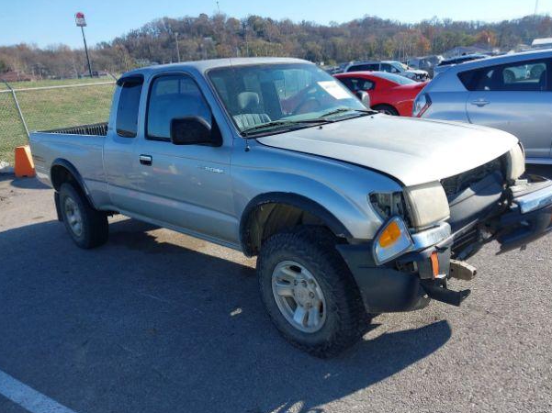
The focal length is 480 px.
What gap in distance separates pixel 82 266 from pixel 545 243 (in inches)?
188

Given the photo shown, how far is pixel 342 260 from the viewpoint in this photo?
2.94 meters

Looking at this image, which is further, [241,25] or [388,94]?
[241,25]

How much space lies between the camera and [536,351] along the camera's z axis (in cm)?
304

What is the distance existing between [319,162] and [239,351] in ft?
4.72

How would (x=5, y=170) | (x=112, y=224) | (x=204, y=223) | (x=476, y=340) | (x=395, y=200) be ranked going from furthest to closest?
(x=5, y=170)
(x=112, y=224)
(x=204, y=223)
(x=476, y=340)
(x=395, y=200)

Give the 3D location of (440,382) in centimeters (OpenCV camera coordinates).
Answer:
(98, 105, 285)

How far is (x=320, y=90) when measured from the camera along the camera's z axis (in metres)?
4.32

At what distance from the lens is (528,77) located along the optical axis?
662cm

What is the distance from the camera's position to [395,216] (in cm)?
262

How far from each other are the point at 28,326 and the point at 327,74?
3.50 meters

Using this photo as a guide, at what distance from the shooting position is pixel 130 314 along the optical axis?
3.99 meters

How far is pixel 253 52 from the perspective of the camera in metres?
25.3

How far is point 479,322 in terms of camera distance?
3.43 meters

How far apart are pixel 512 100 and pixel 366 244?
4975 millimetres

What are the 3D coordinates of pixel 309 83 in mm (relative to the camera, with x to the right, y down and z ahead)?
(307, -1119, 4335)

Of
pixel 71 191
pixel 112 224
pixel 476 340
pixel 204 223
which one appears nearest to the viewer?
pixel 476 340

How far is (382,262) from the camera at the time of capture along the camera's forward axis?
2.63 metres

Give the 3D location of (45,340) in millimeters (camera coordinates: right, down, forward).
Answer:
(-1792, 1046, 3678)

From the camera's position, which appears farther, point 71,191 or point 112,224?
point 112,224

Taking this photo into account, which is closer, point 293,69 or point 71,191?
point 293,69

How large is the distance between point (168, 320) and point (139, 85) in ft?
7.34

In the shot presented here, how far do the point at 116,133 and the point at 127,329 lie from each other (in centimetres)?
200
